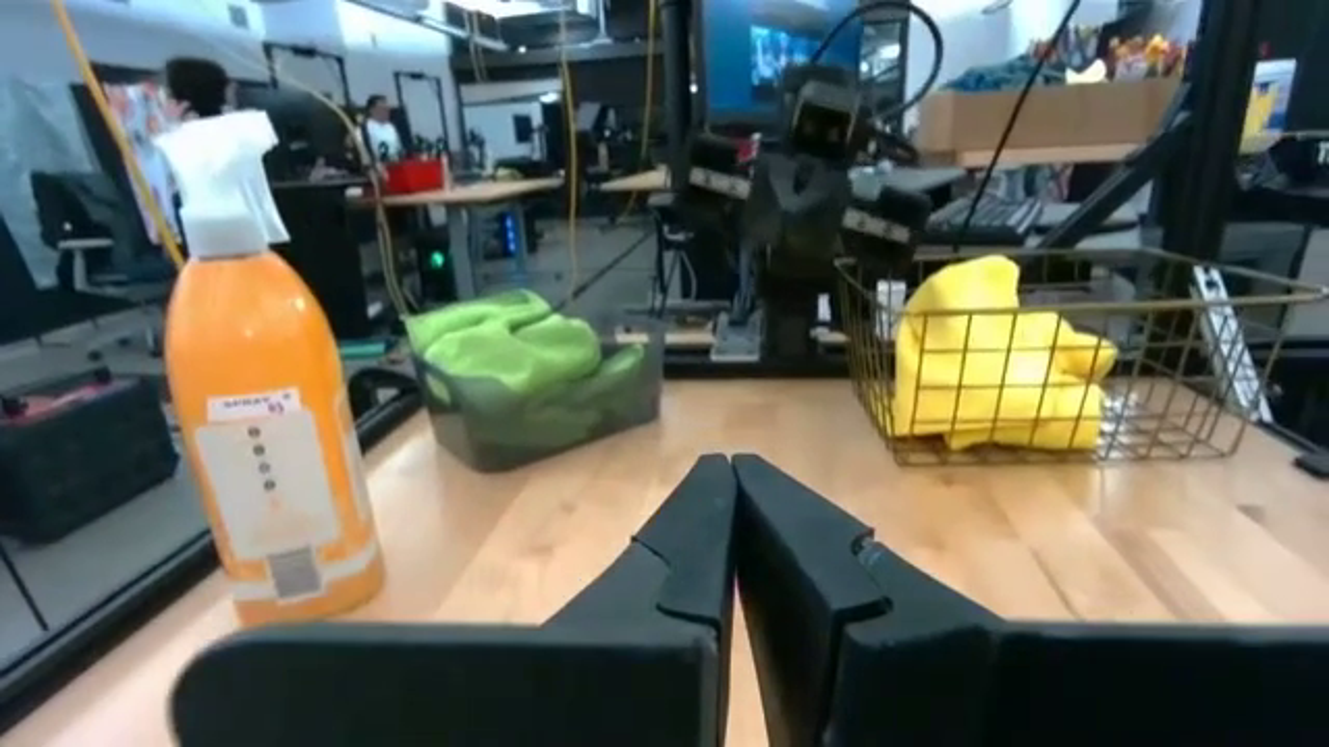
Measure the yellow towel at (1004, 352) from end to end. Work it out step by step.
Actual size ≈ 14.5 cm
Edges: (998, 443), (1011, 261)
Size in the image = sqrt((1011 - 998)^2 + (443 - 261)^2) = 182 px
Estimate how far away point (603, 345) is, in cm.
59.4
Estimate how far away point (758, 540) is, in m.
0.087
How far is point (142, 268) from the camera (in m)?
4.453
